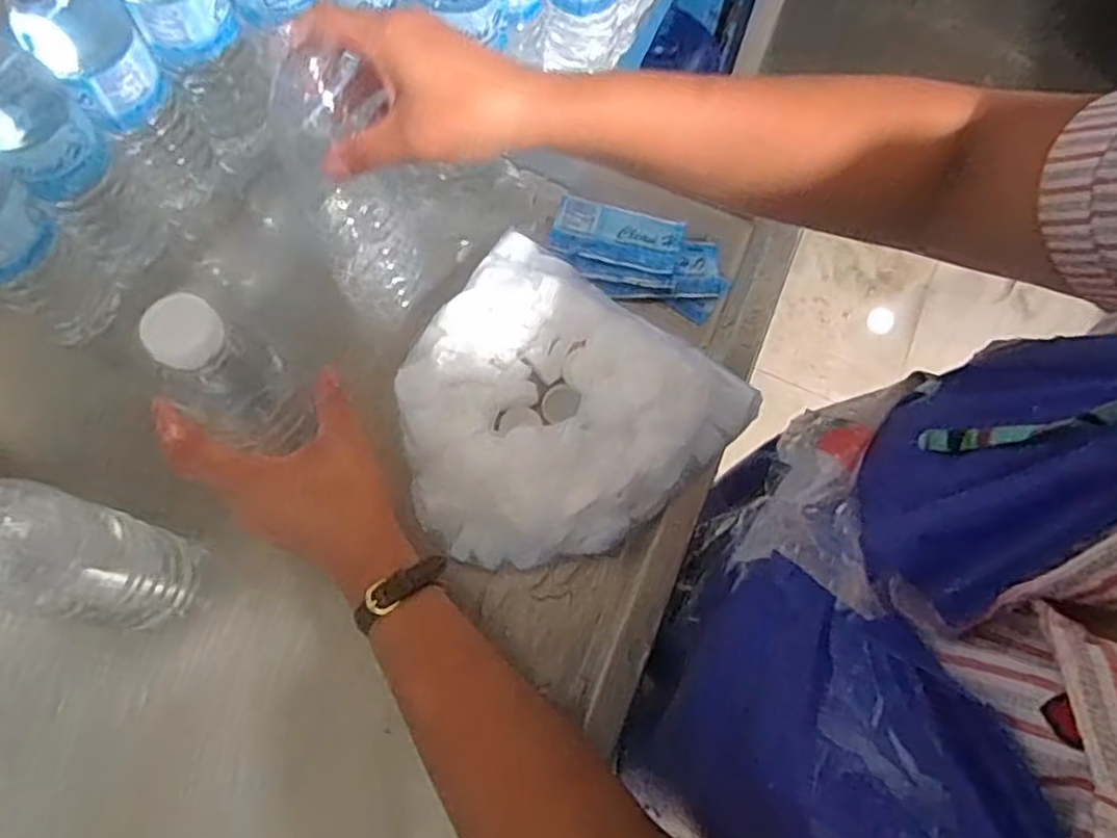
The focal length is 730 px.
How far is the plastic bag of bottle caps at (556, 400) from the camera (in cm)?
50.3
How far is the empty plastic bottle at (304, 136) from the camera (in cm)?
46.0
